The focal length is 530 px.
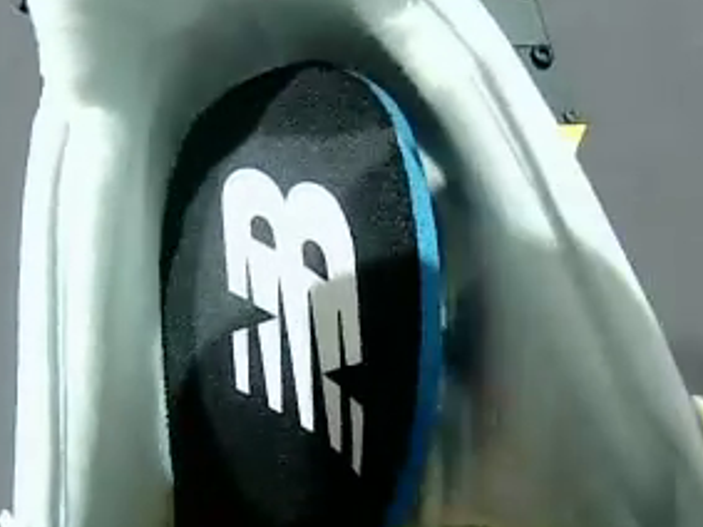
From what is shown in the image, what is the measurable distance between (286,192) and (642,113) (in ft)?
0.418

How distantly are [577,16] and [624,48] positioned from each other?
0.068 ft

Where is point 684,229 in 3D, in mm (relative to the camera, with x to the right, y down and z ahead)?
(105, -15, 144)

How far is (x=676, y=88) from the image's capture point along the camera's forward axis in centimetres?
15.9

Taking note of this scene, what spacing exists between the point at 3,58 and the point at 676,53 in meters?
0.282

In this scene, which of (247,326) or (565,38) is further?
(565,38)

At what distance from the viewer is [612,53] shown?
16.5 cm

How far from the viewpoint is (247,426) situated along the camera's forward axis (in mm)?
102

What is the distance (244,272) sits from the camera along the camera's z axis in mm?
108

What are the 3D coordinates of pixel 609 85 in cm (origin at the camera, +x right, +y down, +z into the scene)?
(8.8, -6.5, 16.1)

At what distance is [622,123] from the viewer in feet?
0.512

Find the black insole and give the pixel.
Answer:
[306, 311]

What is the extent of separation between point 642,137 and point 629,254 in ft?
0.142

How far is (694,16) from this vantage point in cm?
16.9

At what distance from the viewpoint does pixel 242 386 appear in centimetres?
10.3

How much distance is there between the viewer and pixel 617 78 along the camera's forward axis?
16.1 centimetres
